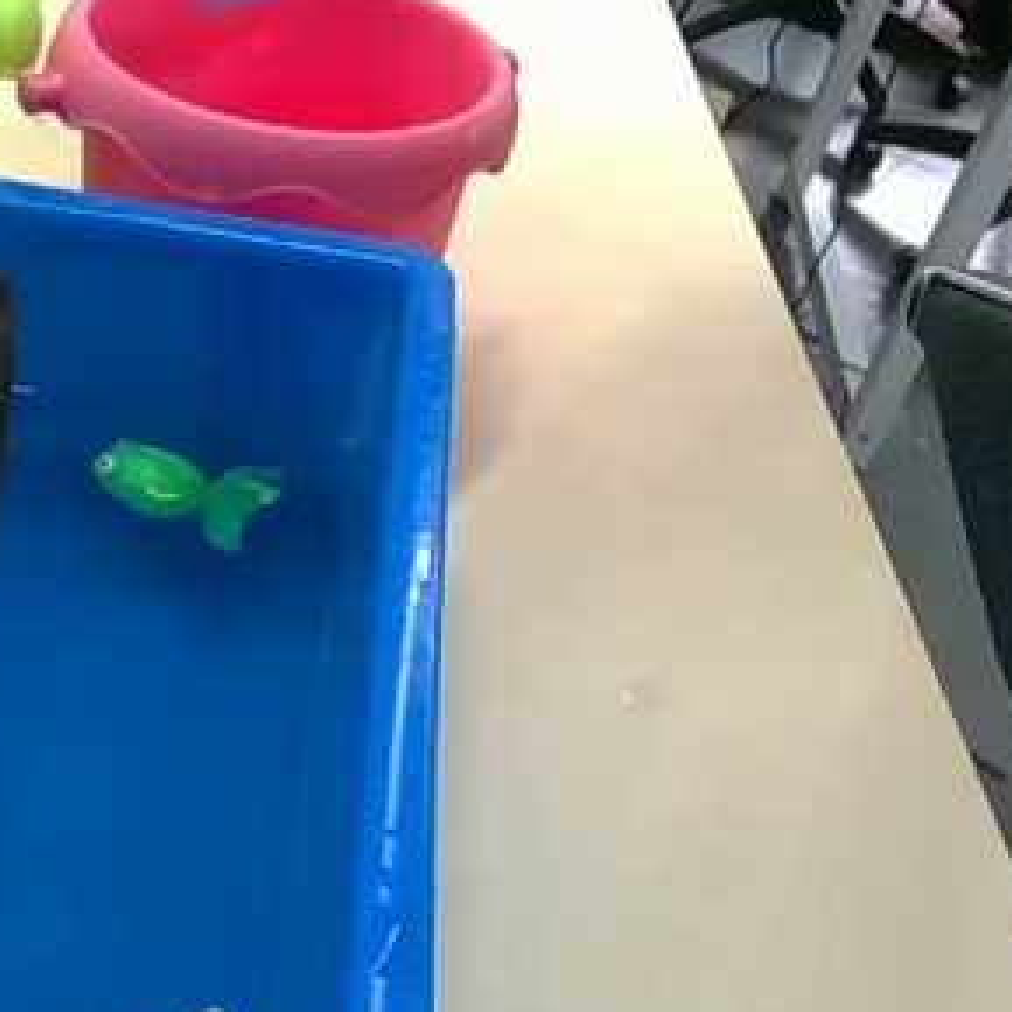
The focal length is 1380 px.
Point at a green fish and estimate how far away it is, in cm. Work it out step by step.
Pixel: (148, 477)
Edge pixels: (99, 481), (257, 511)
Size in the image = sqrt((257 - 99)**2 + (511 - 481)**2) = 161 px
Physical size ~ 3.4 cm
Distance = focal length * physical size / size in the image = 1380 * 3.4 / 161 = 29.1 cm
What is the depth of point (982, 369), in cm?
9.0
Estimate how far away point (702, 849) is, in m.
0.265
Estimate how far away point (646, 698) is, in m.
0.296
